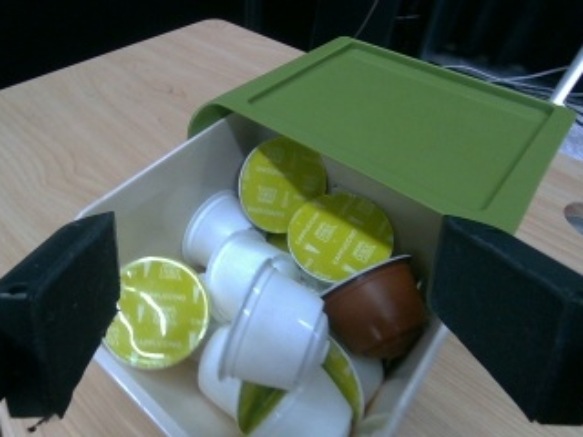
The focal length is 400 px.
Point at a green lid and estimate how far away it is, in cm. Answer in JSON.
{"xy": [396, 110], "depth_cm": 20.3}
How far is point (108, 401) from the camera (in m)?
0.218
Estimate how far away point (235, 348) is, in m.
0.142
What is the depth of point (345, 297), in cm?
16.3
